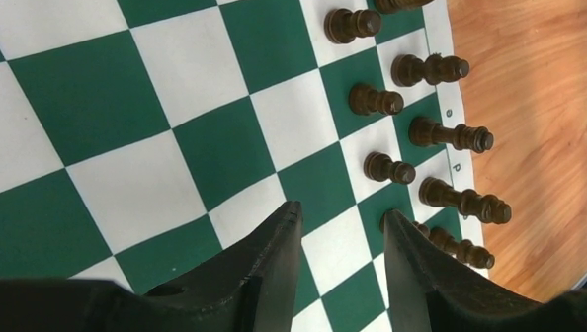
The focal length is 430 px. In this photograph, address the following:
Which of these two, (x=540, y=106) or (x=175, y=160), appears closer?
(x=175, y=160)

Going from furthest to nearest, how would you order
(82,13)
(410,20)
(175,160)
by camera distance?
(410,20), (175,160), (82,13)

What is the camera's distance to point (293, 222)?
12.7 cm

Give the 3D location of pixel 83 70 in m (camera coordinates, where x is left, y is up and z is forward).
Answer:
(0.070, 0.032, 0.153)

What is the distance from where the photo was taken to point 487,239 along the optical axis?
0.973 feet

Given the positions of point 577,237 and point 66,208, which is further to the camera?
point 577,237

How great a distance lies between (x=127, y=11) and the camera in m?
0.16

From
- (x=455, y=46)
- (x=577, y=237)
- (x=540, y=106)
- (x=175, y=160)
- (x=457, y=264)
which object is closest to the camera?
(x=457, y=264)

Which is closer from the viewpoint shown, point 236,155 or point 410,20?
point 236,155

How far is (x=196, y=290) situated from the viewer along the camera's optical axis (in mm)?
76

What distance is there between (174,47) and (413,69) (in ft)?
0.38

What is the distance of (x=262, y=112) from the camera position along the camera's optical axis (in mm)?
189

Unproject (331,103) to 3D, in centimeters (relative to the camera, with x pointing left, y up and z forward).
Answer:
(-1.9, 3.0, 20.7)

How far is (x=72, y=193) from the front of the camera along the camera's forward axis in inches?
6.22

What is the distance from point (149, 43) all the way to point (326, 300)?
0.15 m

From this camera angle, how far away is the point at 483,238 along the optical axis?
0.29 meters

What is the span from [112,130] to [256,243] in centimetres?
8.5

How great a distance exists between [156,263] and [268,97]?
0.08 m

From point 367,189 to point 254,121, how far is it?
0.08 meters

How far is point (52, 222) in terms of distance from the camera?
0.514 feet

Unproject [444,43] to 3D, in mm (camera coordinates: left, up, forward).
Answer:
(-88, 71, 239)

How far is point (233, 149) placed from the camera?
0.18m

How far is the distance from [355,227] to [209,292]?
0.16m
